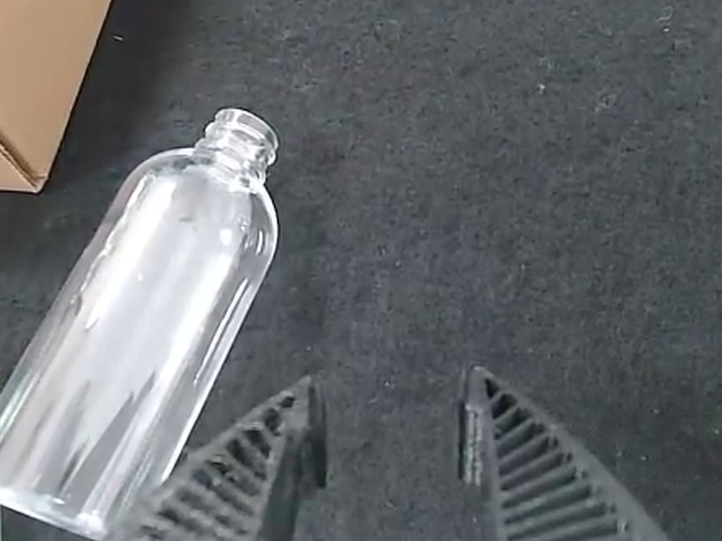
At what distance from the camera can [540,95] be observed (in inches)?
8.61

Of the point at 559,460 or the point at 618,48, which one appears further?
the point at 618,48

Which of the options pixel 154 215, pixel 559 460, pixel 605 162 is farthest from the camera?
pixel 605 162

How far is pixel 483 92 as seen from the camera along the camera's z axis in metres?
0.222

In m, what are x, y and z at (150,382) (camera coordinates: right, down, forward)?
(-0.045, 0.024, 0.160)

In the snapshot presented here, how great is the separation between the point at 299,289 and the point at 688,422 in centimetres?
10.4

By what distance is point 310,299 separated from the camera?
0.199 m

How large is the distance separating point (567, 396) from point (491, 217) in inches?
2.11

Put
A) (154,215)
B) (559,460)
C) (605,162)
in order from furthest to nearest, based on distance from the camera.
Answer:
(605,162) → (154,215) → (559,460)

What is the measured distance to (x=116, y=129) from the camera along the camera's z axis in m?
0.232

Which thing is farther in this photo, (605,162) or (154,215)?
(605,162)

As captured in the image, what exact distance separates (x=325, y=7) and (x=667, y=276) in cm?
13.6

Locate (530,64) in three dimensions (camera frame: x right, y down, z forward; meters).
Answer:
(0.051, -0.062, 0.224)

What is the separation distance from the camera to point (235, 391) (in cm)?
19.1

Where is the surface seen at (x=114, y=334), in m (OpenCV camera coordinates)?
(-0.053, 0.014, 0.161)

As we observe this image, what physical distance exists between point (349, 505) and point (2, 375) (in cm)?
10.1

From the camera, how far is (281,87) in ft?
0.760

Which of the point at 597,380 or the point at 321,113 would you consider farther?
the point at 321,113

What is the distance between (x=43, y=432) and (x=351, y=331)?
7.7cm

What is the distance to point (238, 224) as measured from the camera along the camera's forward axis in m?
0.176

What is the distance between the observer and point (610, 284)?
19.1 centimetres

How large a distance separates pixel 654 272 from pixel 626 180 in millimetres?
29

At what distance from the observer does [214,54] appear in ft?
0.789
